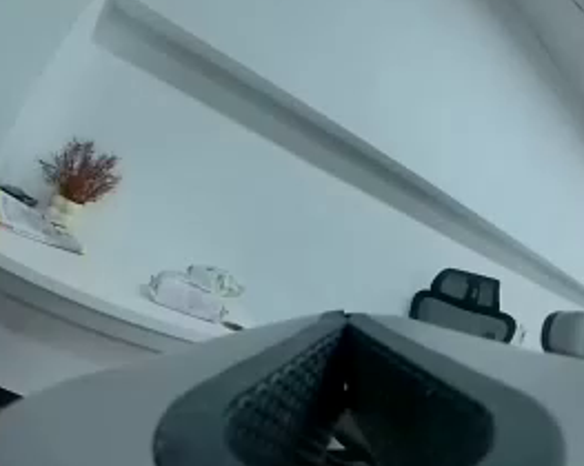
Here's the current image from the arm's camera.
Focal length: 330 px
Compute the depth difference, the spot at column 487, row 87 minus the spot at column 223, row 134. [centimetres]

~44 cm

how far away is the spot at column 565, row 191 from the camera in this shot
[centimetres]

~226 cm

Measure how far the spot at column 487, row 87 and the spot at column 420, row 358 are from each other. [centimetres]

~219 cm

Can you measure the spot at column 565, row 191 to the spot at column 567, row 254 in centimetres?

~54 cm

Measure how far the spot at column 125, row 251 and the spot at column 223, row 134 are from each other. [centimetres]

~56 cm

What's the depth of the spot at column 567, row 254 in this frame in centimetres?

~233 cm

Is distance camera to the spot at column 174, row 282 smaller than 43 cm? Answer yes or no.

no

